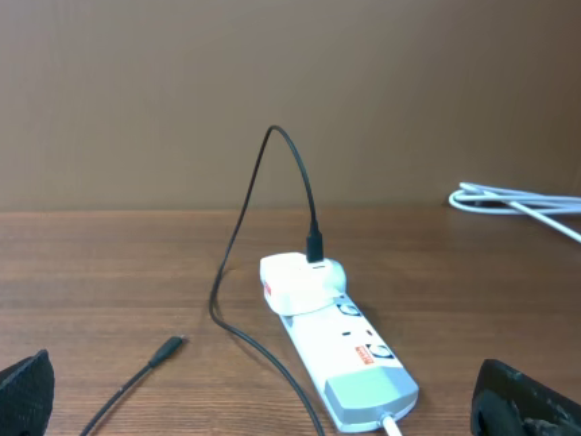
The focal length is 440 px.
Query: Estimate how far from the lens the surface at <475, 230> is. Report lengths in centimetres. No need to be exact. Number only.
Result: 59
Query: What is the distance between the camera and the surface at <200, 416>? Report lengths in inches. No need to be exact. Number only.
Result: 12
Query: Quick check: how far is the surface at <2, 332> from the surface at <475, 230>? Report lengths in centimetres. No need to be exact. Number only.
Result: 55
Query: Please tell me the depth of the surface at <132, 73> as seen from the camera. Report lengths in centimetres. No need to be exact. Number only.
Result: 55
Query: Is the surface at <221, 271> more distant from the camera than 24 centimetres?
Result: yep
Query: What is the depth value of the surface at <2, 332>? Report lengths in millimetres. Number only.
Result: 373
